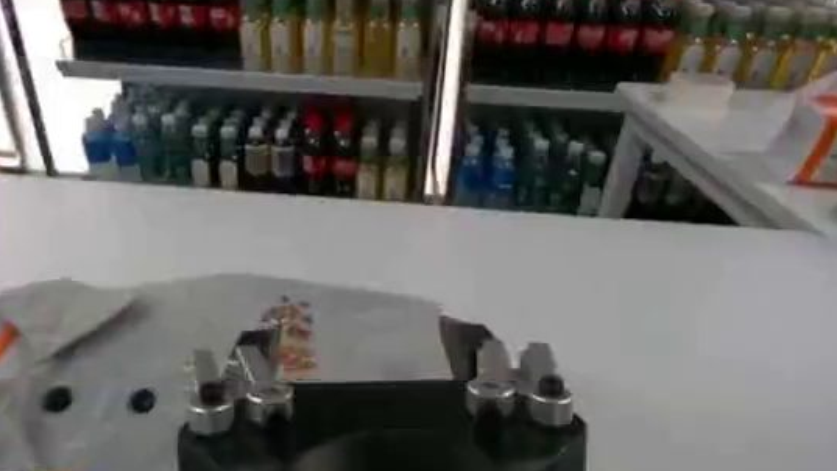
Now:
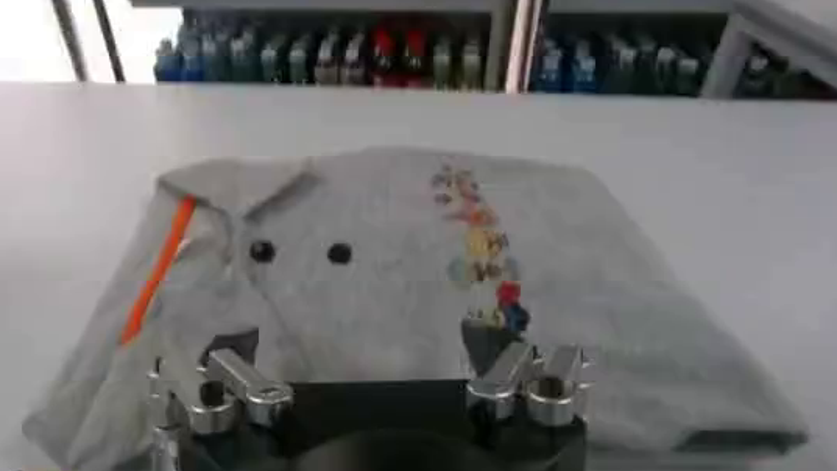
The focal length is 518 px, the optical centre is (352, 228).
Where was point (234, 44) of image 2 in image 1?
[165, 118]
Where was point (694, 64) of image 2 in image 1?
[602, 156]
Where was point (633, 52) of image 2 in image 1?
[547, 142]
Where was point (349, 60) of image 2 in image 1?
[280, 138]
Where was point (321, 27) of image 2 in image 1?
[254, 103]
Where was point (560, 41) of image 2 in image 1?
[481, 127]
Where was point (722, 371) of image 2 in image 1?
out of view
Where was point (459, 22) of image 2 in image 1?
[387, 104]
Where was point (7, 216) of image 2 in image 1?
out of view
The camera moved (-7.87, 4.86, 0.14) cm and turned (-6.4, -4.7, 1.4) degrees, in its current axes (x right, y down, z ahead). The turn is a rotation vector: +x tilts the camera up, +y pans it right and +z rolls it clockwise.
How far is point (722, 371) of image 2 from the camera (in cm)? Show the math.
In image 1: out of view, so can't triangulate
Depth by eye: about 22.9 cm
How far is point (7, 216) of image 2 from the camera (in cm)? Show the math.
In image 1: out of view, so can't triangulate
Depth by eye: about 35.8 cm
